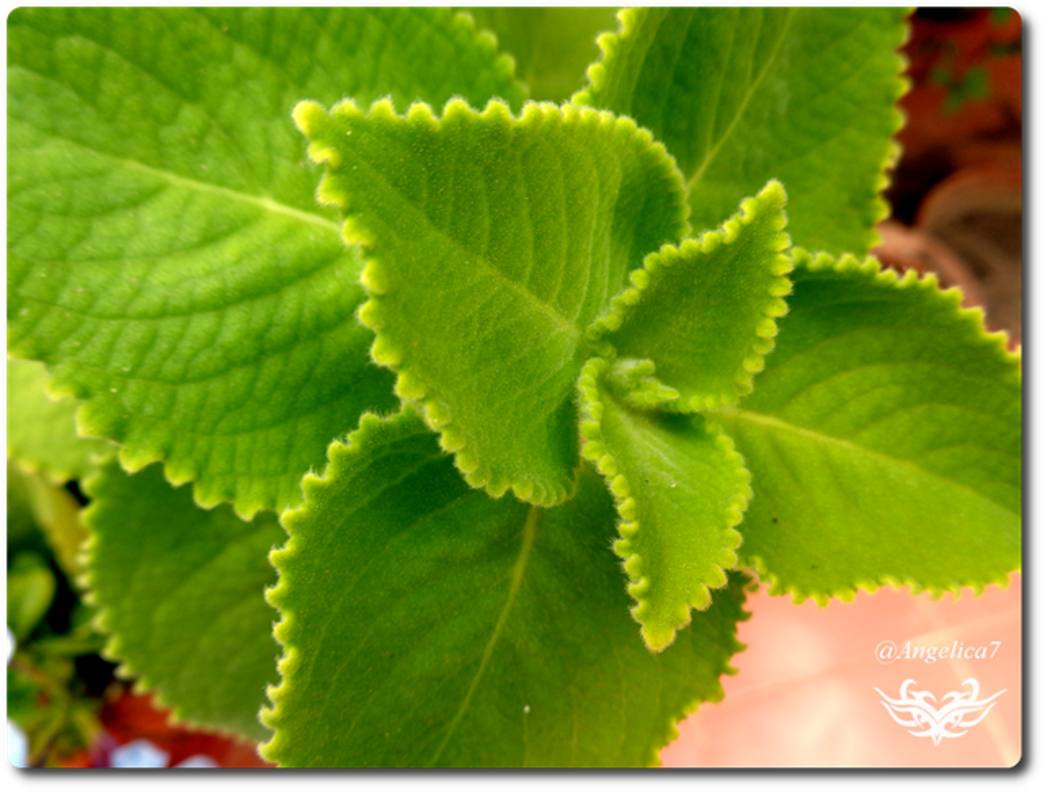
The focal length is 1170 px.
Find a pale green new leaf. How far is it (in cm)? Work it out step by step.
Pixel: (206, 222)
Edges: (172, 477), (235, 7)
Size in the image = sqrt((235 - 172)^2 + (477 - 7)^2) = 474 px
Physical size ≈ 5.4 cm
Depth = focal length * physical size / size in the image = 1170 * 5.4 / 474 = 13.3 cm
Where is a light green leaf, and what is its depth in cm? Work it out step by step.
Pixel: (469, 622)
Edges: (273, 560), (720, 694)
Size in the image = sqrt((720 - 273)^2 + (694 - 560)^2) = 467 px
Physical size ≈ 5.3 cm
Depth = focal length * physical size / size in the image = 1170 * 5.3 / 467 = 13.3 cm
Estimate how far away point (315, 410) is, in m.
0.14
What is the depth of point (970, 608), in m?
0.17
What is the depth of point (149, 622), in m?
0.17
